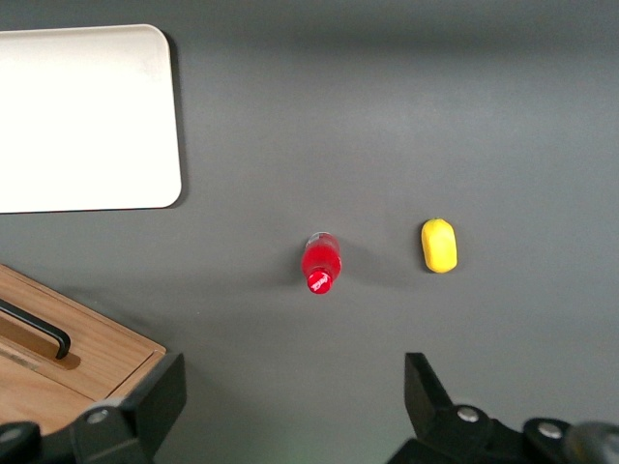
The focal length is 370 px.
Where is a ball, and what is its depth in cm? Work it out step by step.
Location: (437, 245)
Edges: (436, 219), (442, 273)
Apparent size = √((442 − 436)² + (273 − 219)²) = 54 px
Physical size ≈ 8.0 cm
Depth = focal length × physical size ÷ apparent size = 370 × 8.0 ÷ 54 = 54.8 cm
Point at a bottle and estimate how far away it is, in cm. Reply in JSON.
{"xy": [321, 262], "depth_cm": 43.6}
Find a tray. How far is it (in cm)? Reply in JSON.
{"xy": [88, 116], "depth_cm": 56.7}
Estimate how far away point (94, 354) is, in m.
0.530
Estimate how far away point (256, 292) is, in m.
0.606
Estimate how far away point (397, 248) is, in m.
0.588
